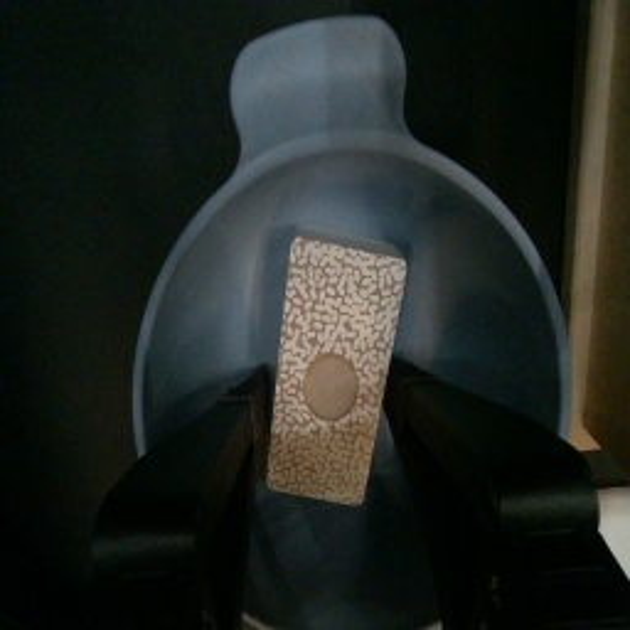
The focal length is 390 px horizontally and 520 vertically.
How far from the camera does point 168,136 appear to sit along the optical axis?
0.481ft

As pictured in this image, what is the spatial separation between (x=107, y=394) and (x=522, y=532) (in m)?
0.171

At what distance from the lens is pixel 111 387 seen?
0.175 metres

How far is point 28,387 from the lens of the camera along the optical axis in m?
0.179

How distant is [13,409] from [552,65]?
0.825ft

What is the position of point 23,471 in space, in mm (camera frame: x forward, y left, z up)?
(191, 146, -57)

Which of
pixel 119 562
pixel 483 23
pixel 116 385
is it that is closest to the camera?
pixel 119 562

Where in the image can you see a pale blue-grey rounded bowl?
[222,296]

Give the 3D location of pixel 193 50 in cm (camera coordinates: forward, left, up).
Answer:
(13.9, 4.5, 7.3)

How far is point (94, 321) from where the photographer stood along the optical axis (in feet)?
0.552

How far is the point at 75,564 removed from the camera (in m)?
0.201

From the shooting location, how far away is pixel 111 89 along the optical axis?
144 mm

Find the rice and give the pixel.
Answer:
(335, 365)

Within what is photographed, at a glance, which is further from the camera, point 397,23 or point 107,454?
point 107,454

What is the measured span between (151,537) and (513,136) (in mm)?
145

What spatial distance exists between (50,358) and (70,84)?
90 mm

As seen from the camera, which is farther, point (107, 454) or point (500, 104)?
point (107, 454)

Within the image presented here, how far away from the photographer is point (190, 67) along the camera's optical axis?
14.0cm

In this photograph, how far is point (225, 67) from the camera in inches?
5.47
